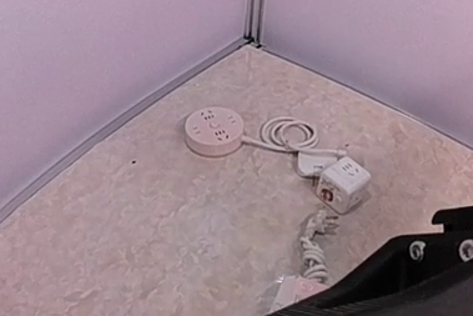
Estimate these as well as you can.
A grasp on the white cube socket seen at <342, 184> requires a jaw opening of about 8 centimetres.
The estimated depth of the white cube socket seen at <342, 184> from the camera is 65 centimetres.
